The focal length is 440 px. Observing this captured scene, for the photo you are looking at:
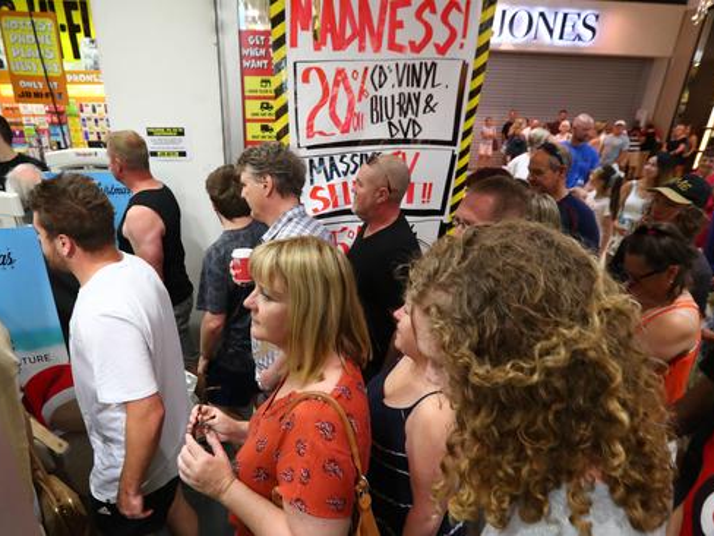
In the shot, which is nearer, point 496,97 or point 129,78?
point 129,78

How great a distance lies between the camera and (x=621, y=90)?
43.1 feet

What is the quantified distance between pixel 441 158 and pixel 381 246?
2.10 ft

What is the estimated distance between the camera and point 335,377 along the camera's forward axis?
131 cm

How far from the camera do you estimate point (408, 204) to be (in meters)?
2.67

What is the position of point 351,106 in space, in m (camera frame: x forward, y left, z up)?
(2.27, 0.03, 0.84)

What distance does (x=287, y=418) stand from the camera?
1.19 m

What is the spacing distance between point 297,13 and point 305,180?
0.81 meters

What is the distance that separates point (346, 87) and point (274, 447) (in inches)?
68.8

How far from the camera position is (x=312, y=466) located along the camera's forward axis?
1.09 m

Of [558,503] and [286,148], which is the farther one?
[286,148]

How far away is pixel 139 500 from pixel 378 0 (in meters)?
2.40

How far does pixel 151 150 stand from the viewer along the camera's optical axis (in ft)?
10.9

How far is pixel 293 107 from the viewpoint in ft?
7.23

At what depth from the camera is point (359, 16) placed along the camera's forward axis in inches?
83.3

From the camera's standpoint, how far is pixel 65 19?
6.61m

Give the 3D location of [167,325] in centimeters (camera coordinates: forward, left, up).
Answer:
(177, 80, -24)

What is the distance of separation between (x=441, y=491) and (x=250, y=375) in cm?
195

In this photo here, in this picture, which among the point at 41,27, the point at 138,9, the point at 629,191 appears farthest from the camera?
the point at 629,191

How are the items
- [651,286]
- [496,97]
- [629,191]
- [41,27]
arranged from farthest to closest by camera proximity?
[496,97]
[629,191]
[41,27]
[651,286]

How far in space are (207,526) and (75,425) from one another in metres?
0.95

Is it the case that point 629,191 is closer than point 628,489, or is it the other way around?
point 628,489

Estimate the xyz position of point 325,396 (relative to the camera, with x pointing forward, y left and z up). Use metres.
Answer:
(1.16, 0.09, -0.34)
